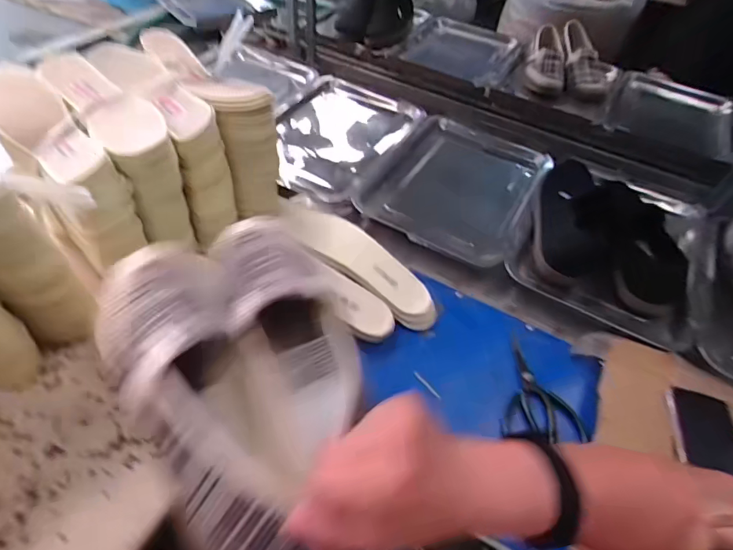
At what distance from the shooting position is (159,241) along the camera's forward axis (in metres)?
0.605

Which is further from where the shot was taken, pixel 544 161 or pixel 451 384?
pixel 544 161

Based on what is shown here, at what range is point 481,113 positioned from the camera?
1.069 m

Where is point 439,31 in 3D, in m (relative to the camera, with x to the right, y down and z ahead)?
(0.212, -0.705, 1.279)

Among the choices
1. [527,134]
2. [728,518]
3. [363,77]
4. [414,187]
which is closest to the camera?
[728,518]

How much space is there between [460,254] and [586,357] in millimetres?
237

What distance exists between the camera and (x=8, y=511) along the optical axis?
1.377 feet

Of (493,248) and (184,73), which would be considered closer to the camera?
(184,73)

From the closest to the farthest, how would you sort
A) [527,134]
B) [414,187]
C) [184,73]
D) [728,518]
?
1. [728,518]
2. [184,73]
3. [414,187]
4. [527,134]

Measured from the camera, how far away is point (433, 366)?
2.317 feet

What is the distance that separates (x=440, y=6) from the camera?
1884 mm

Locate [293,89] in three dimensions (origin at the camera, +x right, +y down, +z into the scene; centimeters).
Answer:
(-17.1, -43.8, 104.2)

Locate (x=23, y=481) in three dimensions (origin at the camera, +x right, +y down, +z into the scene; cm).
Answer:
(-33.9, 20.5, 43.7)

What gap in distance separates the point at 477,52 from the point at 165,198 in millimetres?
1054

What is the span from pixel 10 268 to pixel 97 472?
0.218 metres

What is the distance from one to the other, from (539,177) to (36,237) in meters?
0.765

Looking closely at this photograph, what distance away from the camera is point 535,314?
2.238 ft

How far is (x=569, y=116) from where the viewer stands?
3.402 feet

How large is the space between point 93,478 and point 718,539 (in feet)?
1.705

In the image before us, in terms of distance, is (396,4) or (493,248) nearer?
(493,248)

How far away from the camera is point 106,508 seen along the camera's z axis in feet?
1.411

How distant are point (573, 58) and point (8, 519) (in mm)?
1368

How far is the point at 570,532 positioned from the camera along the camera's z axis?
28.8cm
